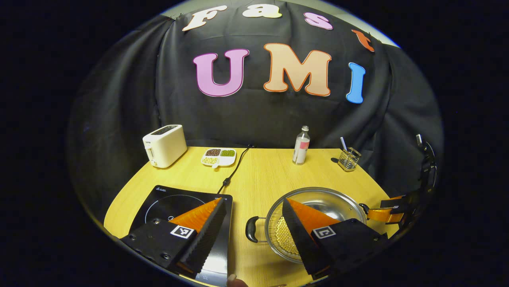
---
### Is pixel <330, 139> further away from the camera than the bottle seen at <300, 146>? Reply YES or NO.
YES.

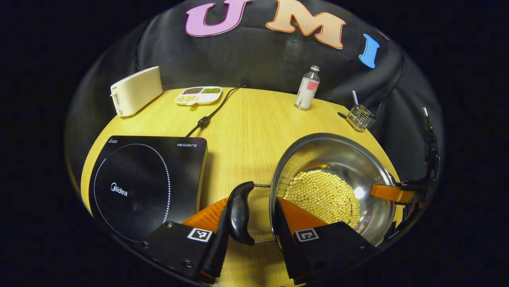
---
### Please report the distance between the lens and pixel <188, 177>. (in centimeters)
14.3 cm.

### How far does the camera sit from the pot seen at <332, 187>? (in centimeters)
19.7 cm.

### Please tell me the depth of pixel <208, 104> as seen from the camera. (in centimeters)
35.8 cm.

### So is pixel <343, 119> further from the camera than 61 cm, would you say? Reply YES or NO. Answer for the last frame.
NO.

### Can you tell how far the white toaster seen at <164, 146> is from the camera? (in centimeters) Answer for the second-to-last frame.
43.9 cm.

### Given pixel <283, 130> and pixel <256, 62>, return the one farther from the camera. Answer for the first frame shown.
Pixel <283, 130>.

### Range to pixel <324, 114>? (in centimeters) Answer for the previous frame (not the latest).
58.5 cm.

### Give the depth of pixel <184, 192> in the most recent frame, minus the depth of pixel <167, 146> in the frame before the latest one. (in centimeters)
-33.4 cm.

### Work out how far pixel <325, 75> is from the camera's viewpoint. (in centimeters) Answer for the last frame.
42.7 cm.

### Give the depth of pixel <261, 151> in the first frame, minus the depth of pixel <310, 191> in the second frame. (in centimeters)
45.9 cm.

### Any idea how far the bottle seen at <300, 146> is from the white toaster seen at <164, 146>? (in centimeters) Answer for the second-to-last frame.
57.8 cm.

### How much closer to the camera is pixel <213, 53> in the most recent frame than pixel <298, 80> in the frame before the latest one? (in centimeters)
12.3 cm.

